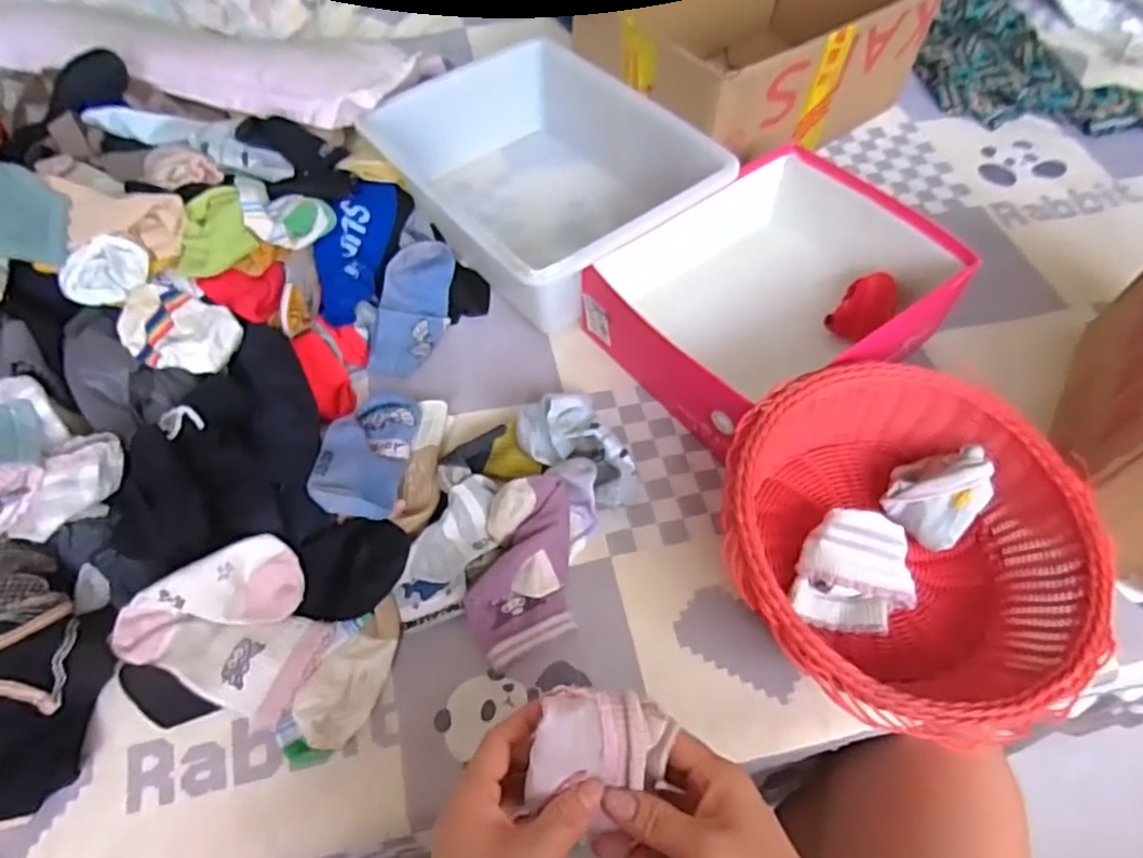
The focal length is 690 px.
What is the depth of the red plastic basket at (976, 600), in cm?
54.5
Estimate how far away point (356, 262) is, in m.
0.689
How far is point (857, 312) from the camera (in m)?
0.709
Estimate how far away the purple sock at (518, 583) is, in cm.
56.6
